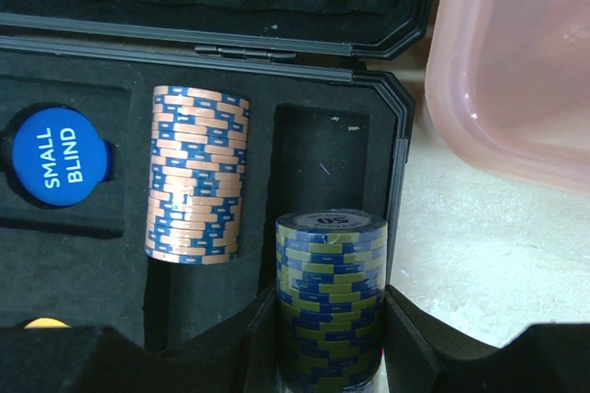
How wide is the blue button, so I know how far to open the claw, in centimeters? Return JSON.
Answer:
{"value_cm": 4.6}
